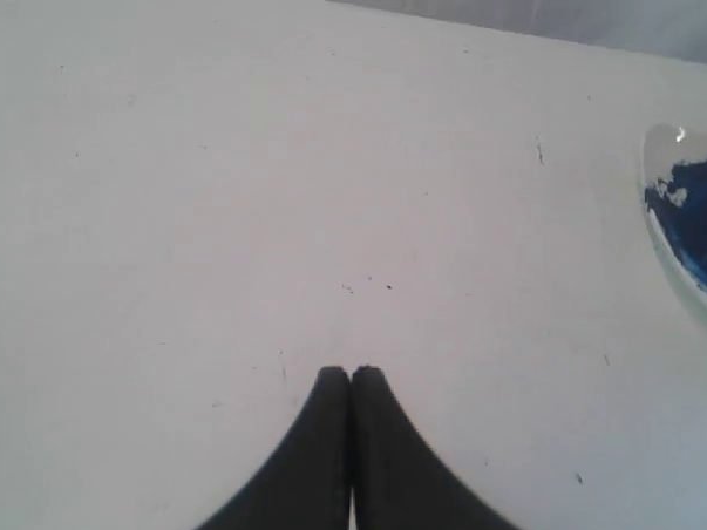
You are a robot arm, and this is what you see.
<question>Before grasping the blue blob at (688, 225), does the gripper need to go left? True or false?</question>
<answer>false</answer>
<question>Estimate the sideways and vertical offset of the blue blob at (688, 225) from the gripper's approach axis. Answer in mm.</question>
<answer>right 225 mm, down 44 mm</answer>
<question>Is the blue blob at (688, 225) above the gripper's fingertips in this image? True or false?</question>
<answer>true</answer>
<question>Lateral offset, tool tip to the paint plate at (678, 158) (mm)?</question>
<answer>right 249 mm</answer>
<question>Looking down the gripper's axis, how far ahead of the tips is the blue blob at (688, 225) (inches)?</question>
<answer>10 in</answer>
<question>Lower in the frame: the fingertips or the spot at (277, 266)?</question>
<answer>the fingertips</answer>
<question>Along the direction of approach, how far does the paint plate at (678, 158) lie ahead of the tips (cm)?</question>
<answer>33 cm</answer>
